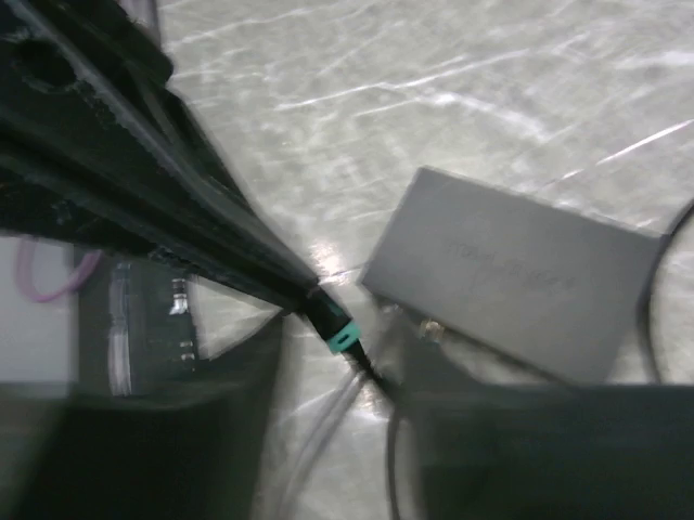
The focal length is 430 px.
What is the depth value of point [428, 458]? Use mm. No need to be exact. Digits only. 90
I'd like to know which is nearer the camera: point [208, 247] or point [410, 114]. point [208, 247]
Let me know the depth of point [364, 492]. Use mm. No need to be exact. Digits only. 267
